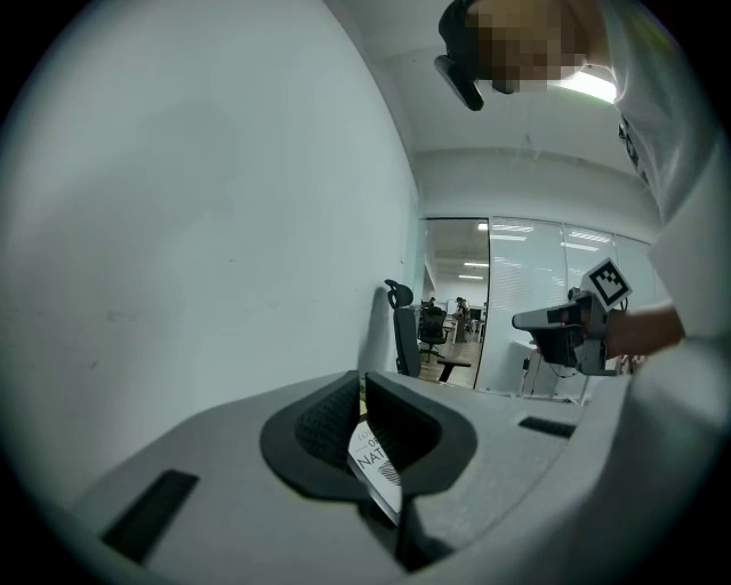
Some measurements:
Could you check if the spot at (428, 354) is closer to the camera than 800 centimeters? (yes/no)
yes
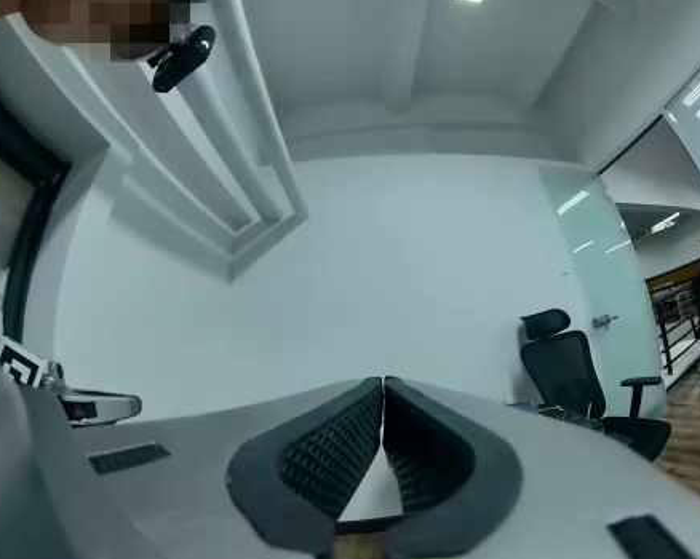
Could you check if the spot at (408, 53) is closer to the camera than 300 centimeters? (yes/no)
yes
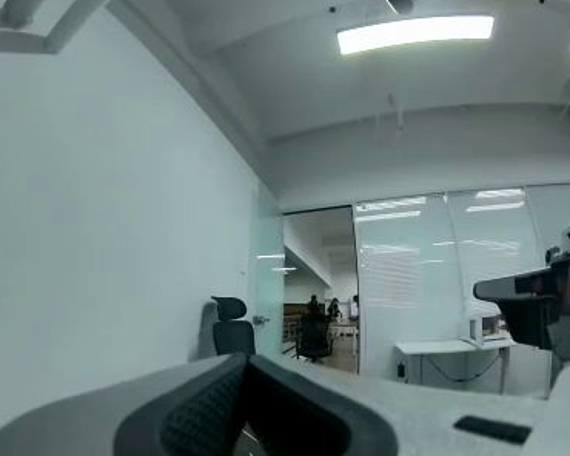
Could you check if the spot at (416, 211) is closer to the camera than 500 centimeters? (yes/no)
yes
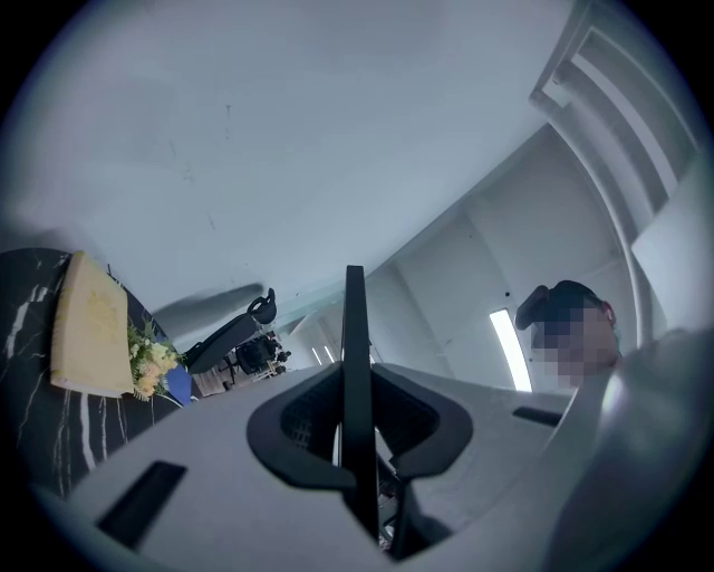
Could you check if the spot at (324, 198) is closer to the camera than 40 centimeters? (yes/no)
no
